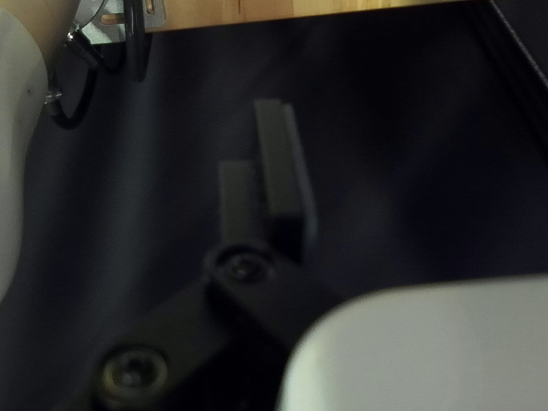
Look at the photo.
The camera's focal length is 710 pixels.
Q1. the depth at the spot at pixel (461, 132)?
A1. 29.6 inches

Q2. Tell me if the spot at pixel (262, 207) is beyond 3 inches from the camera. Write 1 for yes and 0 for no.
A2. 1

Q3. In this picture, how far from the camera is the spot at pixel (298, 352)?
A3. 3.1 inches

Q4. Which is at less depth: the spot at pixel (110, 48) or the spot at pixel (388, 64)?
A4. the spot at pixel (110, 48)

